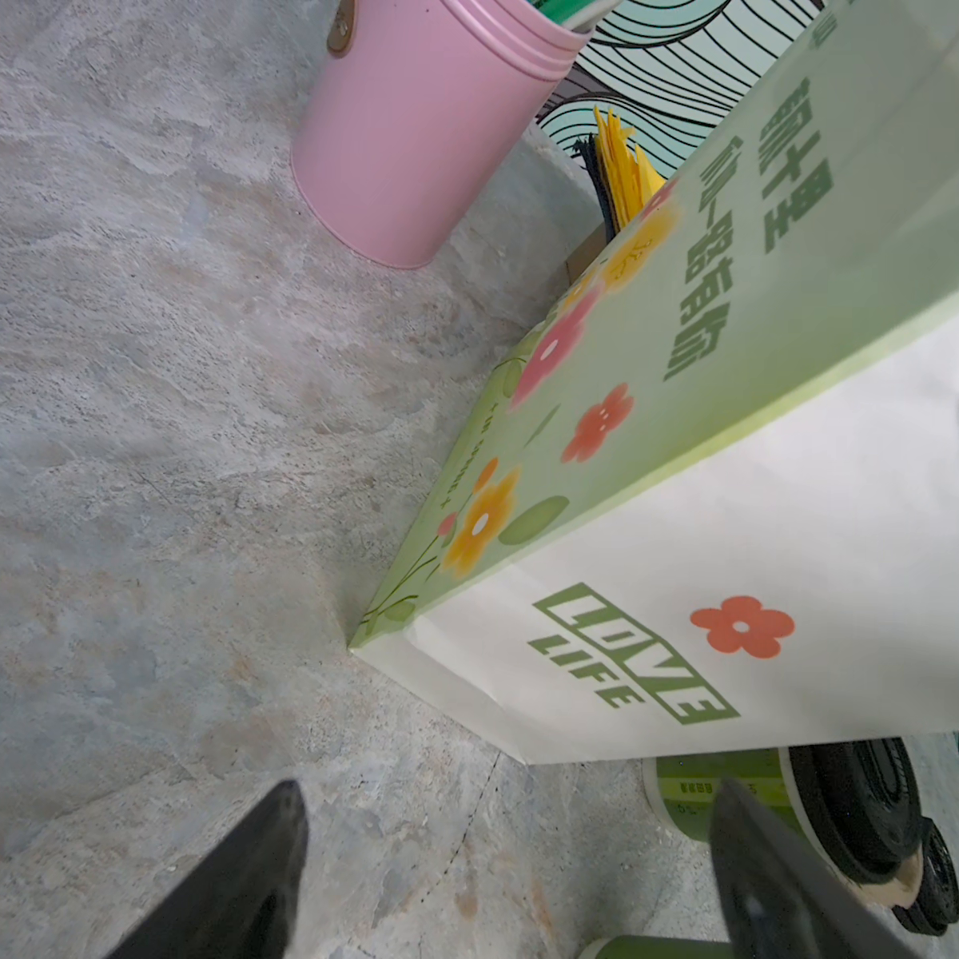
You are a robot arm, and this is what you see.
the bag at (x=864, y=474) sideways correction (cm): 7.0 to the right
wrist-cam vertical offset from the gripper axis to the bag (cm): 4.4 up
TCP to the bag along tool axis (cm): 3.3
